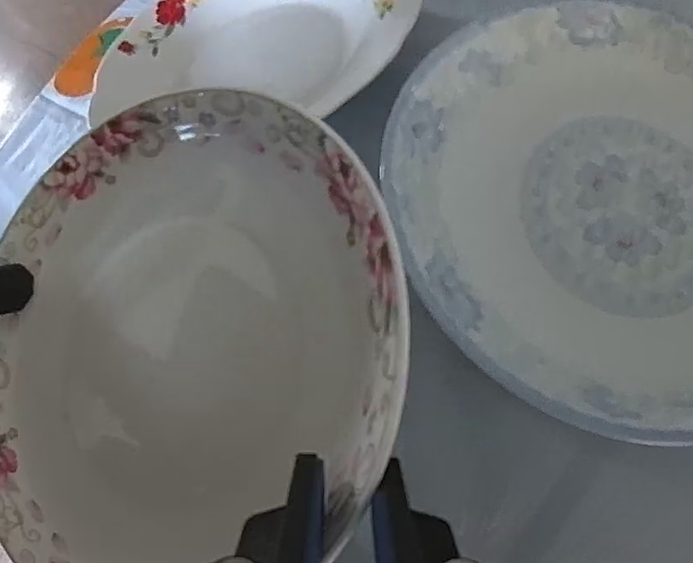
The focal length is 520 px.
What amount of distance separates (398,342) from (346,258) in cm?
3.6

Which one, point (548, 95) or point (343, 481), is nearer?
point (343, 481)

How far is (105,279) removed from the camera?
18.2 cm

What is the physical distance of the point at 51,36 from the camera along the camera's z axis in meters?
2.171

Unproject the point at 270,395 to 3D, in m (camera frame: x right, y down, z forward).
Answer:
(-0.022, 0.033, 0.148)

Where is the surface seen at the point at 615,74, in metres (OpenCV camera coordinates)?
(0.111, -0.089, 0.185)

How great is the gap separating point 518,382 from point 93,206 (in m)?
0.161

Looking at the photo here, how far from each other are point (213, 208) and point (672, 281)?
0.159 metres

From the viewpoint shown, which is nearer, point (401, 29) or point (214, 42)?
point (401, 29)

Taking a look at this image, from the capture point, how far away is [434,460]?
158 millimetres

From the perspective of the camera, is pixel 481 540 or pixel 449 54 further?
pixel 449 54

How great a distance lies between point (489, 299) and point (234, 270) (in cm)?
8.2

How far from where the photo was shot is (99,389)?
0.555 ft

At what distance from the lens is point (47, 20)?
2289mm

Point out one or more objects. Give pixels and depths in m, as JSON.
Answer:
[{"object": "blue plate", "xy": [621, 218], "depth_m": 0.168}]

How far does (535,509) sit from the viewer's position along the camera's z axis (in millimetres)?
143

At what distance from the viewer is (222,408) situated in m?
0.152

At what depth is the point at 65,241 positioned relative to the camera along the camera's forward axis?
18.3cm
